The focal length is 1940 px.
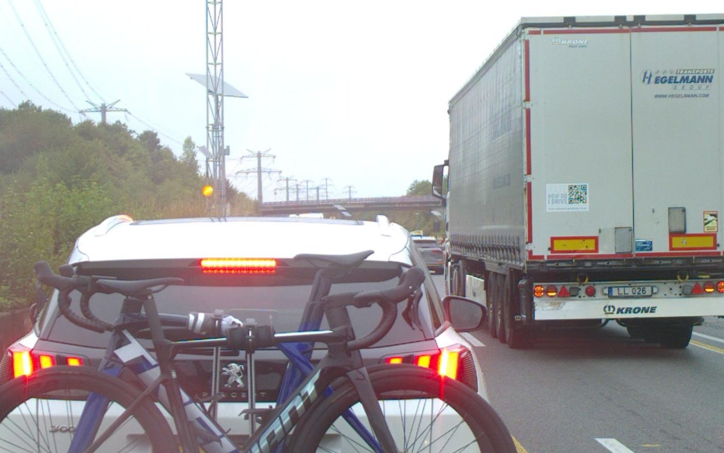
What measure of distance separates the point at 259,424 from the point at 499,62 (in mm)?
22401

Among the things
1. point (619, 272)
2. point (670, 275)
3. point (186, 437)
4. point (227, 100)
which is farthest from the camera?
point (227, 100)

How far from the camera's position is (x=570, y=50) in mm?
22608

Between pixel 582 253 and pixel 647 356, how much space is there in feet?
7.57

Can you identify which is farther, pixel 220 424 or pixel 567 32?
pixel 567 32

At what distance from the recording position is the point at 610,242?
22586 mm

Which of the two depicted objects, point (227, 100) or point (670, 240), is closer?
point (670, 240)

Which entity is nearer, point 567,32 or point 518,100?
point 567,32

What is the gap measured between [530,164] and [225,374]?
17.5 meters

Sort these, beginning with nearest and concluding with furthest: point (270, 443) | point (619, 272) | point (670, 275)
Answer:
point (270, 443) < point (619, 272) < point (670, 275)

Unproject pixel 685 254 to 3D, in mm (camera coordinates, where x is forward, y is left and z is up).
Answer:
(22640, -3759, -321)

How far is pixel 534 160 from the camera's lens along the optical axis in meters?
23.1

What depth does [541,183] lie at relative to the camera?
22.3m

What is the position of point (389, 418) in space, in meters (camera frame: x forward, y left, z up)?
(5.71, -0.08, -0.56)

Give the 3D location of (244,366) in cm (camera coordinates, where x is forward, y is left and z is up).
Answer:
(559, 34, -40)

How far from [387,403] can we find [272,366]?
0.35 m

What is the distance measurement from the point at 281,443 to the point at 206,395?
69 cm

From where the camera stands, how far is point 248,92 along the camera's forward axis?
2688 inches

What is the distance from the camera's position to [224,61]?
65041mm

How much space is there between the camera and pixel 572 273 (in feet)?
74.1

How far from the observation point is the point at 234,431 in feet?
20.2

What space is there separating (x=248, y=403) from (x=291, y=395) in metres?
0.41

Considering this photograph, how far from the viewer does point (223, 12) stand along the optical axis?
214ft
